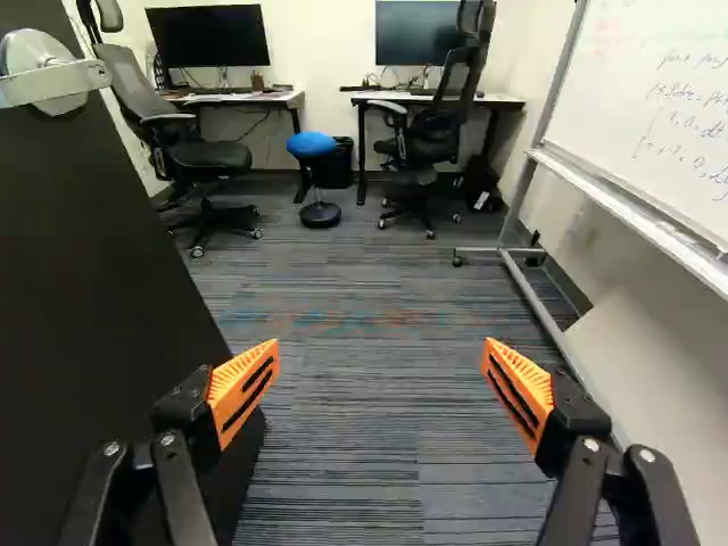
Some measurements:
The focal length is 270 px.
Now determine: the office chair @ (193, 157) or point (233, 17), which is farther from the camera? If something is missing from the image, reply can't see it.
point (233, 17)

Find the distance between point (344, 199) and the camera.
250 centimeters

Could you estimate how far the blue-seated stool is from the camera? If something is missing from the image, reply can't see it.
168 centimeters

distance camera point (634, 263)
107 centimeters

